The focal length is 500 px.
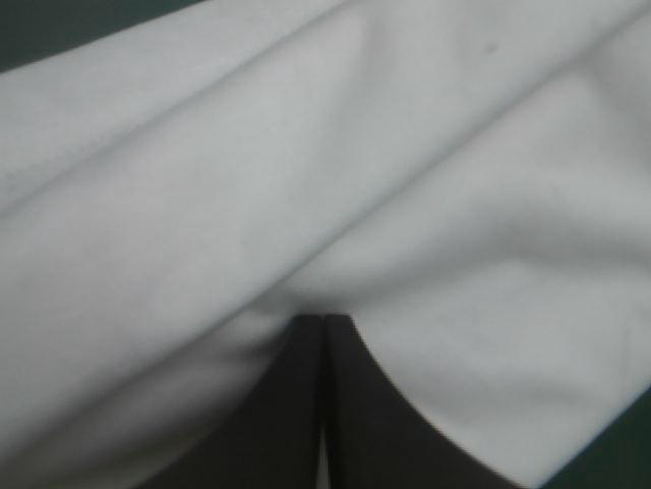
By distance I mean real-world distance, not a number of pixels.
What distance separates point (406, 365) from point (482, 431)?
28mm

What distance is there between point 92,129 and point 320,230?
5.3 cm

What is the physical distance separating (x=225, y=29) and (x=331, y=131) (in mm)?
34

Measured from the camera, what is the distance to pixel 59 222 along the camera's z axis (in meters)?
0.100

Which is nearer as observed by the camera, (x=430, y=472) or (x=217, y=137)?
(x=430, y=472)

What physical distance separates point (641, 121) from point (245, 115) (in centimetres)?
11.4

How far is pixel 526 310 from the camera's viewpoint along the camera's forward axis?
0.449ft

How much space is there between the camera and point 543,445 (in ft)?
0.445

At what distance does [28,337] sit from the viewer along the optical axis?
0.097 meters

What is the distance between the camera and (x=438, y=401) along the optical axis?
0.128 metres

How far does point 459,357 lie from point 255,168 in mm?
70

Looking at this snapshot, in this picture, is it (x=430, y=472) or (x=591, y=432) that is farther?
(x=591, y=432)

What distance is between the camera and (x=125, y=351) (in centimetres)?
10.1

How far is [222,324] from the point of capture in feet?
0.362

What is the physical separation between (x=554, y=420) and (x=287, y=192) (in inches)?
3.77

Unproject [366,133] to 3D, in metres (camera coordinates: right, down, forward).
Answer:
(0.011, -0.020, 0.119)

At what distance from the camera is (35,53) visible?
0.350ft

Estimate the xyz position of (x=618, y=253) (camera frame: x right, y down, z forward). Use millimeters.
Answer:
(84, 9, 143)

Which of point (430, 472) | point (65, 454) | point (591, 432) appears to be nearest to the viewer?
point (430, 472)

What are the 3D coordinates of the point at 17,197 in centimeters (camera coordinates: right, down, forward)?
(-6.2, -0.5, 10.3)

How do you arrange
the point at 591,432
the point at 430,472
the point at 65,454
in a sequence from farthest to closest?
the point at 591,432
the point at 65,454
the point at 430,472

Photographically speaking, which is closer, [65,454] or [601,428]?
[65,454]

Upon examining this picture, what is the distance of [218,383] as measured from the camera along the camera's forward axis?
0.370 ft
